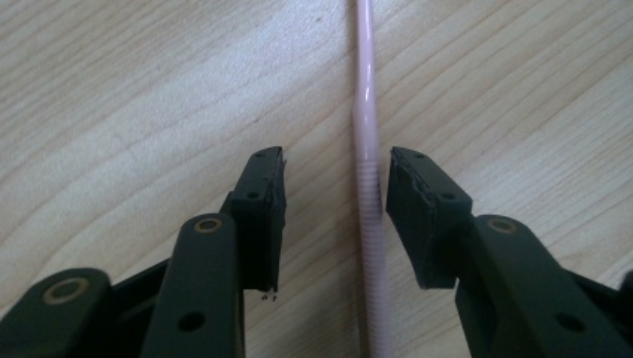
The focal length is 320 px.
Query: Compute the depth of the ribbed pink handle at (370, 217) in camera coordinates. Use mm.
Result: 114 millimeters
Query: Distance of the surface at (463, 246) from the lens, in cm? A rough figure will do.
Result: 7 centimeters
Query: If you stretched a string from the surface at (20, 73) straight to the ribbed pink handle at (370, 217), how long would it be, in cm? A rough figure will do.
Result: 12 centimeters
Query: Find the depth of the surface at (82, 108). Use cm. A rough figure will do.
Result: 10 centimeters
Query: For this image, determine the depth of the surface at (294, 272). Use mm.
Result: 117 millimeters
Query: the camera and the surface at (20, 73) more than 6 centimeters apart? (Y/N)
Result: Y
